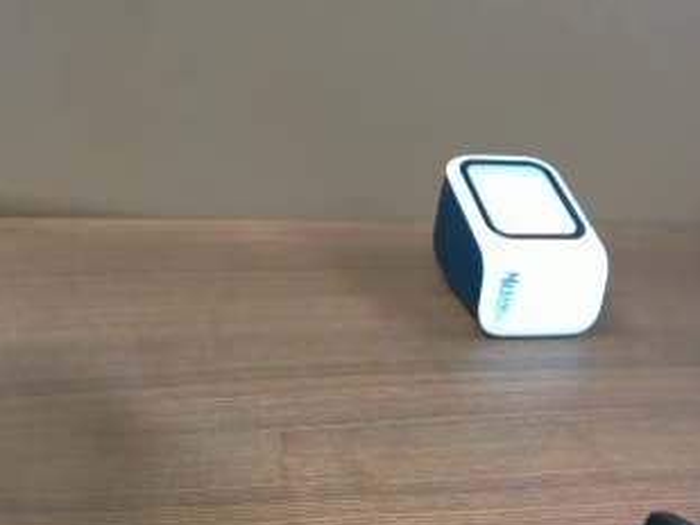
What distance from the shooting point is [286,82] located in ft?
1.923

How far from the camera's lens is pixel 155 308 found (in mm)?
477

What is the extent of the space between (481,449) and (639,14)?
40.9 centimetres

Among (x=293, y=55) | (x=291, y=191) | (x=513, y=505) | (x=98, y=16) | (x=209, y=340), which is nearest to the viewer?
(x=513, y=505)

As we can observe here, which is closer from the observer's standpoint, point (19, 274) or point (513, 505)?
point (513, 505)

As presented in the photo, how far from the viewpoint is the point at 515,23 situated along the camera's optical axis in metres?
0.608

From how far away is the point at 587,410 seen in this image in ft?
1.452

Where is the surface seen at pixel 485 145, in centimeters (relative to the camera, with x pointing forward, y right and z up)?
(65.4, 11.3, 9.9)

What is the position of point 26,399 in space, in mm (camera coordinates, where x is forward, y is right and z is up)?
(376, -175, -74)

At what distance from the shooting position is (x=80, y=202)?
591mm

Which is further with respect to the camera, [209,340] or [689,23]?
[689,23]

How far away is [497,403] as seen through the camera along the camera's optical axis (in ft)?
1.432

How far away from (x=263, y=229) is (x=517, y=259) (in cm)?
22.1

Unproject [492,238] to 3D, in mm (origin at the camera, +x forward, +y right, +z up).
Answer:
(492, 90, 15)

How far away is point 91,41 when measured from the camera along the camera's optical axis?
21.09 inches

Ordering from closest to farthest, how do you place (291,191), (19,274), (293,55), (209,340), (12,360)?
(12,360)
(209,340)
(19,274)
(293,55)
(291,191)

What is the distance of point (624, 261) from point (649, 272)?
0.94 inches

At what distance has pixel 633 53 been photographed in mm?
645

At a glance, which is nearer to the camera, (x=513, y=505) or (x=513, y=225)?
(x=513, y=505)

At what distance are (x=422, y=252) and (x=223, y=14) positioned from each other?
242 millimetres

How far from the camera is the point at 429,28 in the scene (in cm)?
59.4

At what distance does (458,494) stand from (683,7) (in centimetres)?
46.9

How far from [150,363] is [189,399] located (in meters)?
0.042
